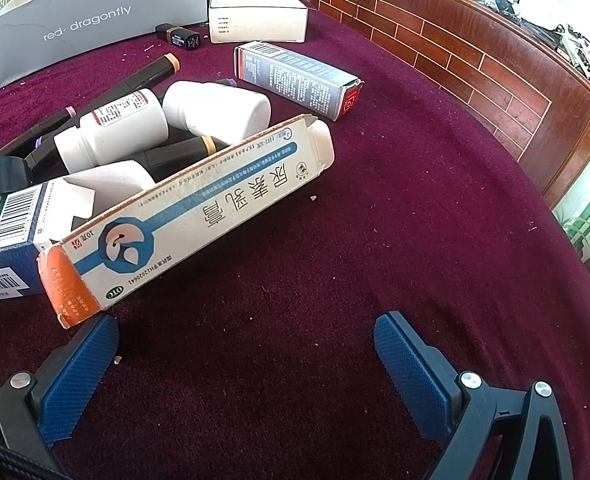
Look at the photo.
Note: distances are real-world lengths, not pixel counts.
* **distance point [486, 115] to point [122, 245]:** 84.1 cm
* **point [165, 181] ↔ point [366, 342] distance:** 9.8 cm
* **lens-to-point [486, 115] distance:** 62.7 cm
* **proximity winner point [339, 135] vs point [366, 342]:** point [366, 342]
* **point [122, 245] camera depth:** 9.1 cm
